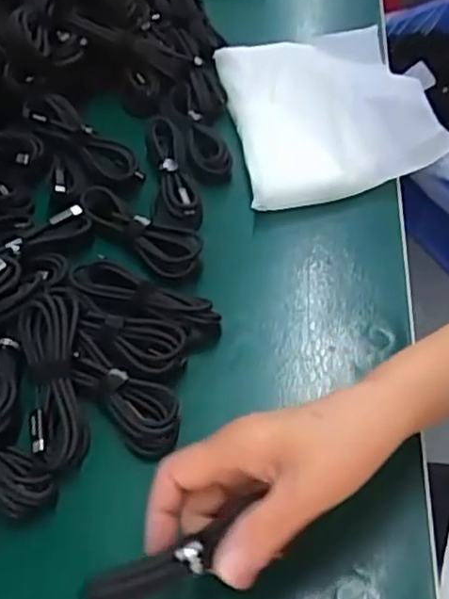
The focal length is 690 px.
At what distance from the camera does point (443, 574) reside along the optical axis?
0.463 metres

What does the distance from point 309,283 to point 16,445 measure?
0.743ft

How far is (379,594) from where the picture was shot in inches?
14.61

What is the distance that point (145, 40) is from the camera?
624 millimetres

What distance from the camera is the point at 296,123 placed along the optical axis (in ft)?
1.787

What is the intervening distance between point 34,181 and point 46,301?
6.07 inches

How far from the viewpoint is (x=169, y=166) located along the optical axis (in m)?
0.562

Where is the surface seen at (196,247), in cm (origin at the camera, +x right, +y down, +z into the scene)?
(-2.0, -3.8, 51.1)

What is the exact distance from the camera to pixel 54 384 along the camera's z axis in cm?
44.2

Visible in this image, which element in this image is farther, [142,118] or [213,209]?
[142,118]

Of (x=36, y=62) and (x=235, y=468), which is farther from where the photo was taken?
(x=36, y=62)

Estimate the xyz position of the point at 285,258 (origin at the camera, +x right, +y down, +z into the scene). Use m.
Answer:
(0.047, -0.031, 0.521)

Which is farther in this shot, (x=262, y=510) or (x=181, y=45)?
(x=181, y=45)

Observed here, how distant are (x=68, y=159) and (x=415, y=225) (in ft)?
2.950

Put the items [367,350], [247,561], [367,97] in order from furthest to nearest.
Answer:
[367,97]
[367,350]
[247,561]

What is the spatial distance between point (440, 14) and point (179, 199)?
1.409 metres

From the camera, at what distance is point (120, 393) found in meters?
0.448

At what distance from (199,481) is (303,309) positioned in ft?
0.605

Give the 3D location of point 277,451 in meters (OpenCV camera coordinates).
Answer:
(0.026, 0.073, 0.328)

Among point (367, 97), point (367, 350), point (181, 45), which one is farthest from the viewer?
point (181, 45)

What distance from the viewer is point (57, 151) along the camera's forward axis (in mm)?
576

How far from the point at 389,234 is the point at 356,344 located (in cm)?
10.4

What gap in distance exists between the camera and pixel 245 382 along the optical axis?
1.507 ft
